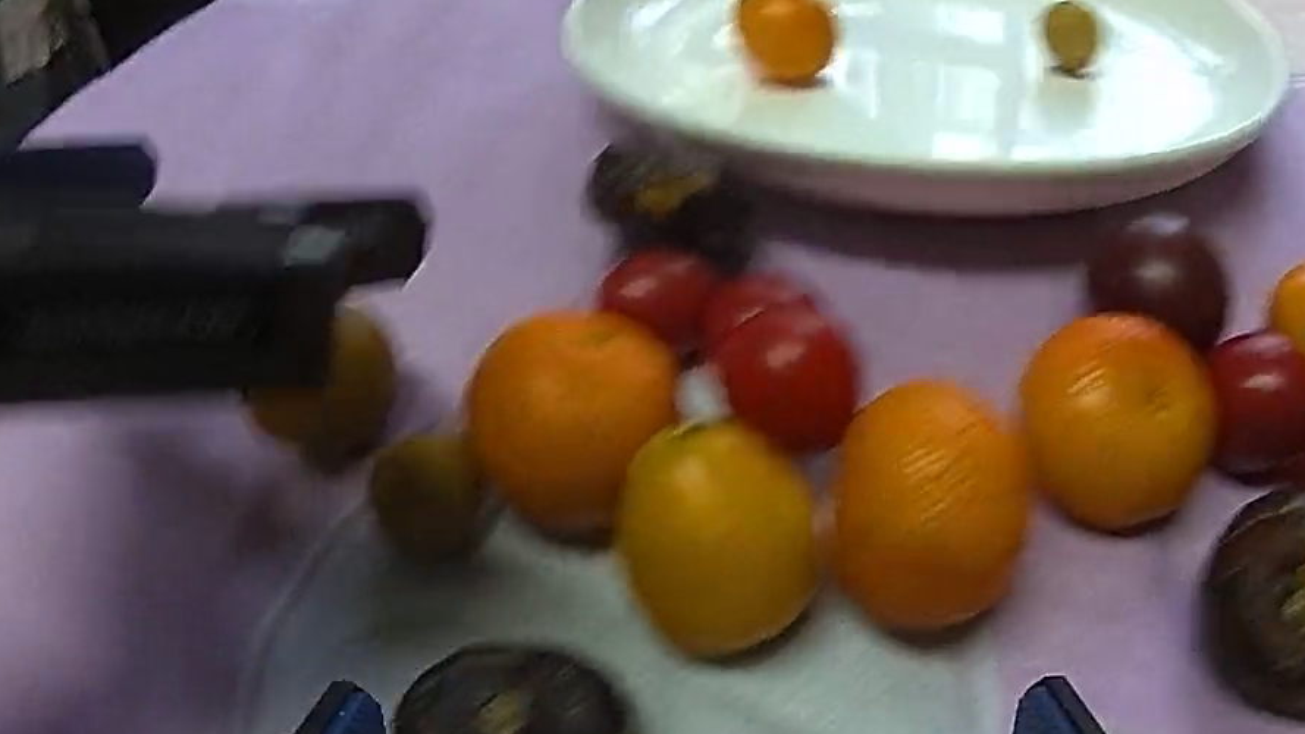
Sliding the dark fruit at (1150, 266) away from the yellow fruit at (717, 551)? Push it left or right, as the camera sees it? Answer in JSON. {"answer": "right"}
Which side edge of the image is the dark fruit at (1150, 266) not nearer to than the yellow fruit at (717, 551), left or right? Answer in JSON. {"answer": "left"}
